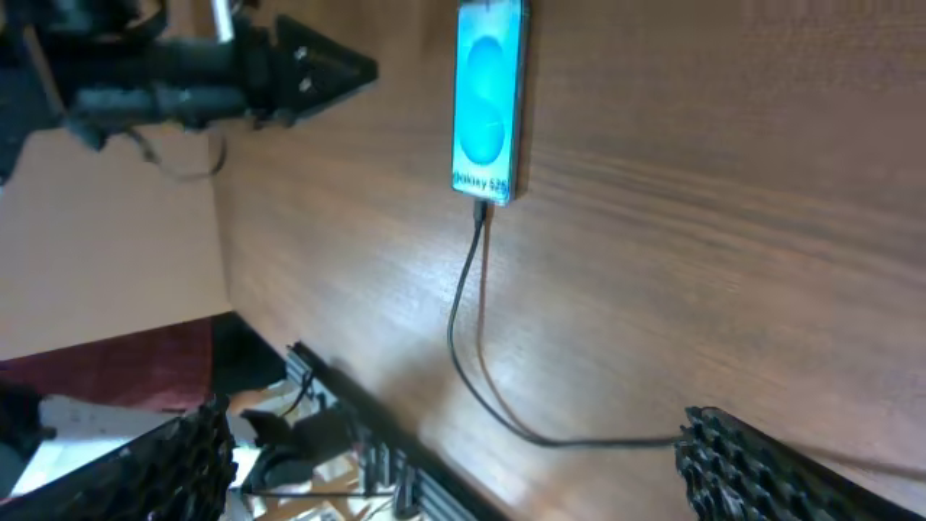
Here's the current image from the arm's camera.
### Quick check: fingertips to the phone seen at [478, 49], along the approach axis, how far?
32.2 centimetres

### Compared with the jaws, is the phone on the left or the right?
Right

